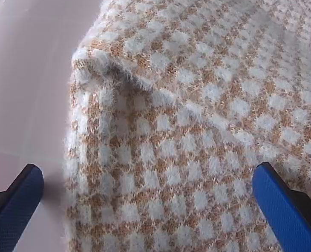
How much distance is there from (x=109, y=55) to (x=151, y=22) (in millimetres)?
30

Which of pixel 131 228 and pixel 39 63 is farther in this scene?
pixel 39 63

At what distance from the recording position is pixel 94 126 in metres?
0.12

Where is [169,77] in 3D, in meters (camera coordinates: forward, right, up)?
(0.118, 0.006, 0.022)

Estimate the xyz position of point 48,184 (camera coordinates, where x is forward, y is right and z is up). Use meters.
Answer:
(0.114, -0.050, -0.029)

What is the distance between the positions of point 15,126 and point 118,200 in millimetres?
68

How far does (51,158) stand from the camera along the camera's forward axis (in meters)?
0.12

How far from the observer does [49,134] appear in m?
0.12

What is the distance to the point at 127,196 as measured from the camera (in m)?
0.11

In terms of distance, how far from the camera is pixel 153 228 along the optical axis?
10.2 centimetres

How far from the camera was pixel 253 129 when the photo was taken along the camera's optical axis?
0.11 metres

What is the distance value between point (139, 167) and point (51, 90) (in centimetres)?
6.6

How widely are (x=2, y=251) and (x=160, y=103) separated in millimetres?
100

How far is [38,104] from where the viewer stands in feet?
0.43

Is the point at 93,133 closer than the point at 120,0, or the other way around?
the point at 93,133

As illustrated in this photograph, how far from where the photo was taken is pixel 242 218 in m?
0.11
